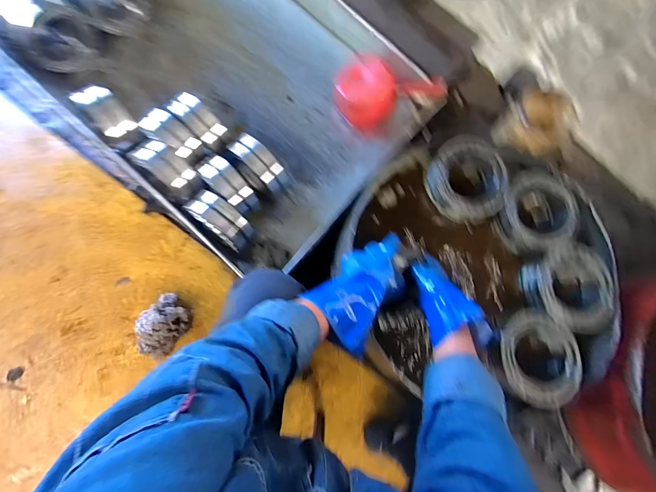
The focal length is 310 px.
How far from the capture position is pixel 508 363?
556mm

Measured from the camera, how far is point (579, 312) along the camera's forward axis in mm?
605

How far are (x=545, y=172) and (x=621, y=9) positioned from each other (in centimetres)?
87.0

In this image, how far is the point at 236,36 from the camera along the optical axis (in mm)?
900

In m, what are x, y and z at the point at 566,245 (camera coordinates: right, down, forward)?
(0.467, -0.001, 0.601)

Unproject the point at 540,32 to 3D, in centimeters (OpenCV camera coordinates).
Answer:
(70.6, -71.1, 102.2)

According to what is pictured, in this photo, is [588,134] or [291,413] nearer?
[291,413]

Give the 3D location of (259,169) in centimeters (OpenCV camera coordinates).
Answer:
(-15.2, -17.0, 68.0)

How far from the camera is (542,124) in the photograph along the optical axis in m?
0.899

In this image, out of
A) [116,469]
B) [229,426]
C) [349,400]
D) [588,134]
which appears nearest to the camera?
[116,469]

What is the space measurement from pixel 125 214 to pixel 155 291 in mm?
233

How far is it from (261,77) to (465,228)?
71.2cm

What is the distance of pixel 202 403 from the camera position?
0.245m

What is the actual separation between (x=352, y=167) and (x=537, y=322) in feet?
1.838

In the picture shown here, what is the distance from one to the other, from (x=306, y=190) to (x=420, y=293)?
17.43 inches

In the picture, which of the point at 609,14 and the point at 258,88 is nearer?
the point at 258,88

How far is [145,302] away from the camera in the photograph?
2.746ft

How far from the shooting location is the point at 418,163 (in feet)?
2.221

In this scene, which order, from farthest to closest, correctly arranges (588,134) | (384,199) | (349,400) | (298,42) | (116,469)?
(588,134), (298,42), (349,400), (384,199), (116,469)

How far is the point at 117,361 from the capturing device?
2.616 ft

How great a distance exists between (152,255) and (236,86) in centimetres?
53.1

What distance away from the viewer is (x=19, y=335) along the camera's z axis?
0.785m
